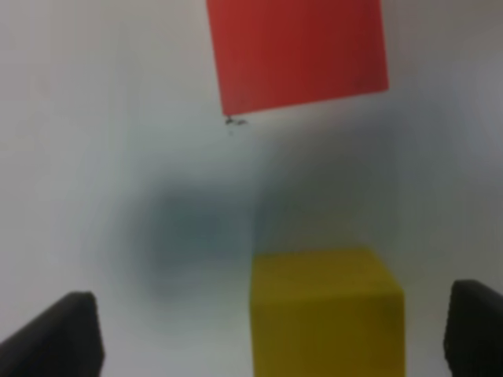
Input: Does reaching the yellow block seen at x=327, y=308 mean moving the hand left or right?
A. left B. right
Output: B
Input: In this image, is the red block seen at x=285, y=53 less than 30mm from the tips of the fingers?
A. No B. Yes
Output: A
